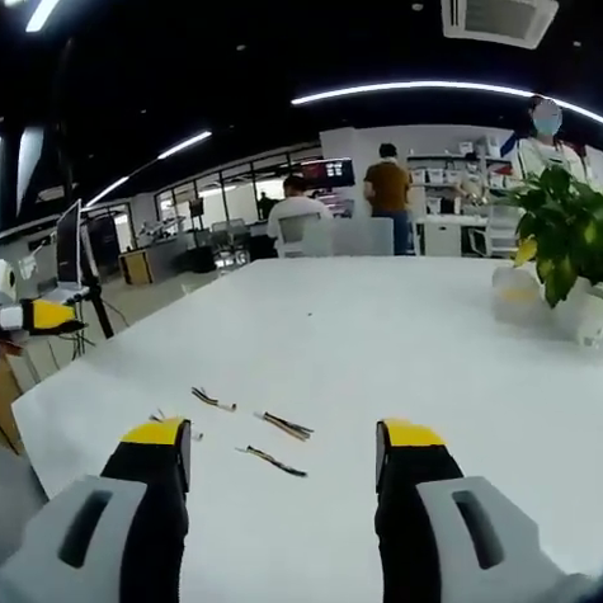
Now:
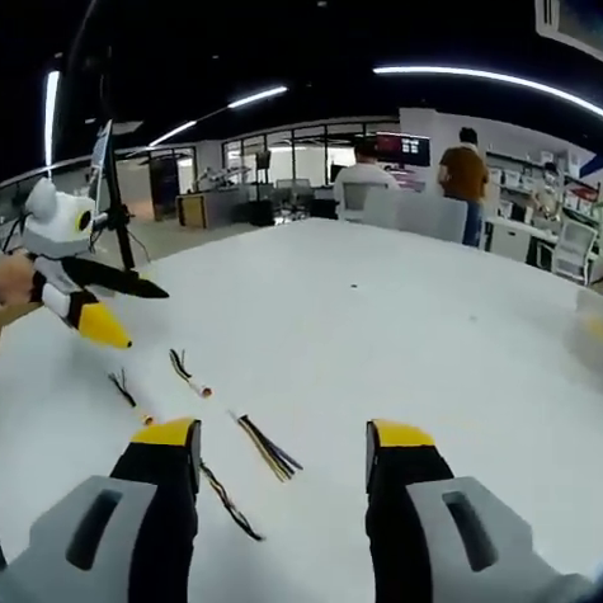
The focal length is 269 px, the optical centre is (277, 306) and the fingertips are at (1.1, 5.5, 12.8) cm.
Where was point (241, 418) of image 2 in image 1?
[265, 415]
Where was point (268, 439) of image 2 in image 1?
[288, 423]
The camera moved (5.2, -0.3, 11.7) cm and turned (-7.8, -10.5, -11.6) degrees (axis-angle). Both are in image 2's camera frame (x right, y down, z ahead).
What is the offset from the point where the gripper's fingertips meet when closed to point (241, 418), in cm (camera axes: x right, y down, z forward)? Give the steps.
Match in image 1: (265, 415)
Lens distortion: small
With the camera's turn undone = (265, 415) rotated by (7.8, 10.5, 11.6) degrees = (296, 375)
Disparity in x = 296 − 241 = 55 px
Pixels from centre = 296 − 277 = 19 px
Depth = (focal length × move right − pixels from centre × move ahead) ÷ disparity = (269 × 5.2 − 19 × 11.7) ÷ 55 = (1398.8 − 222.3) ÷ 55 = 1176.5 ÷ 55 = 21.4 cm
Right of the camera ≈ -3.1 cm
Down from the camera ≈ 9.6 cm
From the fingertips = (right, down, depth) − fingertips = (-3.1, 9.6, 21.4) − (1.1, 5.5, 12.8) = (-4.2, 4.1, 8.6) cm
If I closed now, would that point be between the fingertips? no
